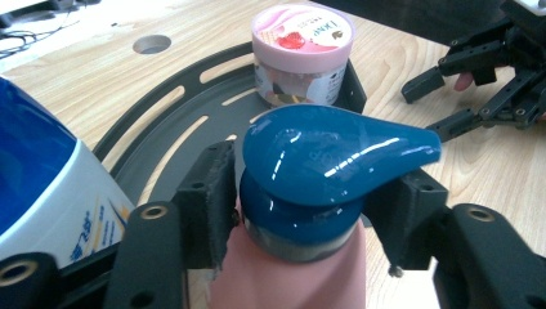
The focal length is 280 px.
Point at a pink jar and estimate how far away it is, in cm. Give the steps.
Pixel: (301, 32)
Edges: (255, 55), (348, 55)
Span in the image = 348 − 255 = 93 px
Physical span ≈ 8.4 cm
Depth = focal length × physical span ÷ span in the image = 280 × 8.4 ÷ 93 = 25.3 cm
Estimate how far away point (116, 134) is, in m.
0.245
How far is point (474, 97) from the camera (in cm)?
31.3
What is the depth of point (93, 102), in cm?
29.8
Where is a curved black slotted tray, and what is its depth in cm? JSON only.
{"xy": [229, 116], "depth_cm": 28.5}
